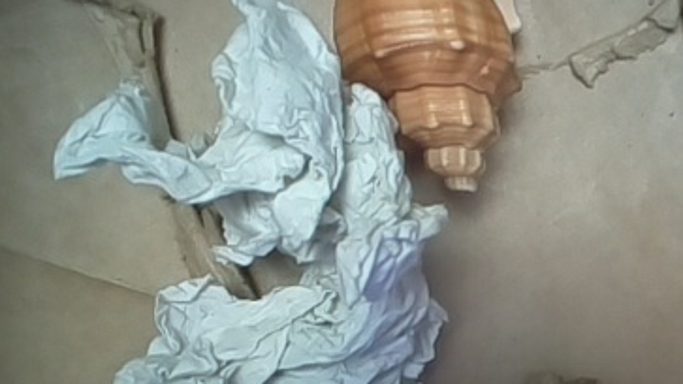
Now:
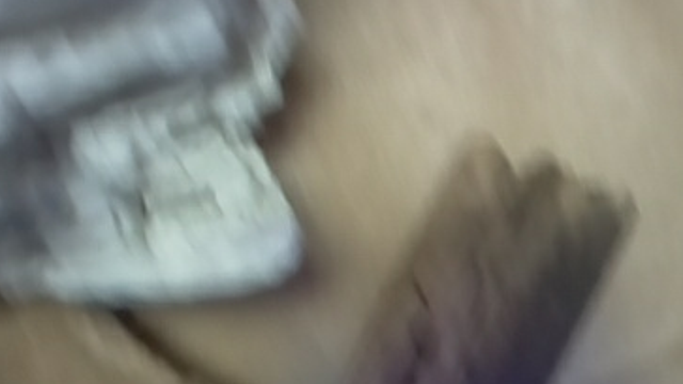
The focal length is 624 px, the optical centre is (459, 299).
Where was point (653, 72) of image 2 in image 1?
[655, 307]
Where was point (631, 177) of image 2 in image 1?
[640, 374]
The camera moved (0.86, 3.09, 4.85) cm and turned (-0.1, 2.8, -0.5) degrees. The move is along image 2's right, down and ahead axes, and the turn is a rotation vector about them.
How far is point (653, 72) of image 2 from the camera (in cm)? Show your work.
Same point in image 1: (655, 307)
Lens distortion: small
Corrected for the turn = (655, 307) rotated by (0.1, -2.8, 0.5) degrees = (622, 307)
Parallax in y = 307 - 72 = 235 px
Pixels from centre = 307 - 299 = 8 px
Depth = (focal length · move down - pixels from centre · move ahead) / parallax = (624 · 3.09 - 8 · 4.85) / 235 = (1928.16 - 38.8) / 235 = 1889.36 / 235 = 8.0 cm
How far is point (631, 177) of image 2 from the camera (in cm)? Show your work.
Same point in image 1: (640, 374)
Lens distortion: small
Corrected for the turn = (640, 374) rotated by (0.1, -2.8, 0.5) degrees = (607, 373)
Parallax in y = 373 - 177 = 196 px
Pixels from centre = 373 - 299 = 74 px
Depth = (focal length · move down - pixels from centre · move ahead) / parallax = (624 · 3.09 - 74 · 4.85) / 196 = (1928.16 - 358.9) / 196 = 1569.26 / 196 = 8.0 cm
